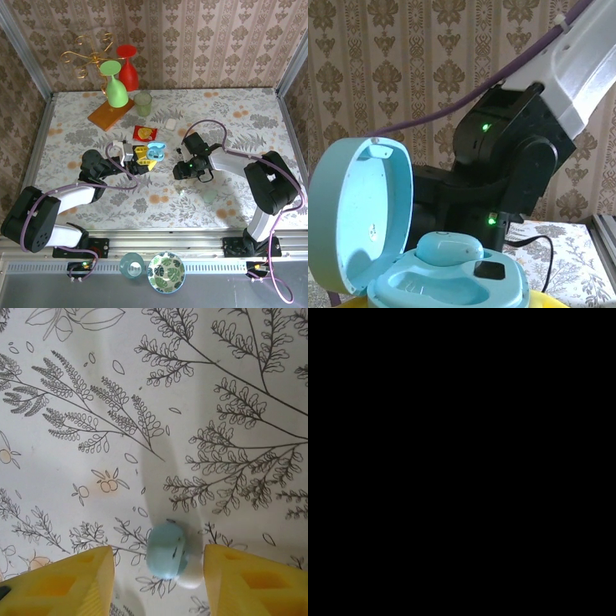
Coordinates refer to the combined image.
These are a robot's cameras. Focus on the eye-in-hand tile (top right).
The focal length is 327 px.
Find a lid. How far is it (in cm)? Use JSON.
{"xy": [354, 211], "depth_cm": 9.0}
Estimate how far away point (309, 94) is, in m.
0.779
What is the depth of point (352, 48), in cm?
71.8
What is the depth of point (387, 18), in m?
0.682
